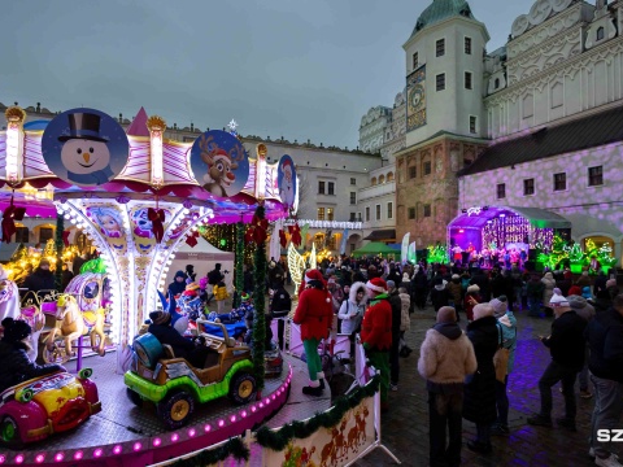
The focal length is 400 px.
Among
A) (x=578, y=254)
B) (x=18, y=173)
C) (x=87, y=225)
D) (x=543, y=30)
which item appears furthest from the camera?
(x=543, y=30)

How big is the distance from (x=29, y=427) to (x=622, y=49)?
29.9 m

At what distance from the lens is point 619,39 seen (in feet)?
73.7

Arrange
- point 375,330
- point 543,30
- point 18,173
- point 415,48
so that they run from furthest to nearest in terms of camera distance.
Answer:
point 415,48 > point 543,30 > point 375,330 > point 18,173

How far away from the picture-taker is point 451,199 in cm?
3010

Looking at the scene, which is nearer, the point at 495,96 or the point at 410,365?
the point at 410,365

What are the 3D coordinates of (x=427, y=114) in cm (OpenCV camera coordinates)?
(934, -956, 3247)

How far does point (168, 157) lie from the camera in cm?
547

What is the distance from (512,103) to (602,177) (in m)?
10.0

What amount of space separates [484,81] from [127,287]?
3255 cm

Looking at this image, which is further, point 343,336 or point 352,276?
point 352,276

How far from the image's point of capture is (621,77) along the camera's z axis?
22597 millimetres

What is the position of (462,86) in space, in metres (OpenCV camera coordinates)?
(11.59, -11.29, 30.95)

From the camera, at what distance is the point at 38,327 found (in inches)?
270

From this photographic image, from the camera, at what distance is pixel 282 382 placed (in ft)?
21.0

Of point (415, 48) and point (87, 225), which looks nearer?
point (87, 225)

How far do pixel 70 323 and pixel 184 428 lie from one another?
3.65m

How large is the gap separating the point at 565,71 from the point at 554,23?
11.5 feet

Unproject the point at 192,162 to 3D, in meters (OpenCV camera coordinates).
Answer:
(-1.56, -0.93, 5.26)

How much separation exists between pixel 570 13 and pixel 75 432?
32275 mm

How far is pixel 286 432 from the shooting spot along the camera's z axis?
3436 millimetres

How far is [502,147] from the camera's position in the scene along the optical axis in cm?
2939

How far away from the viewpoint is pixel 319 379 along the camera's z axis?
21.6 ft
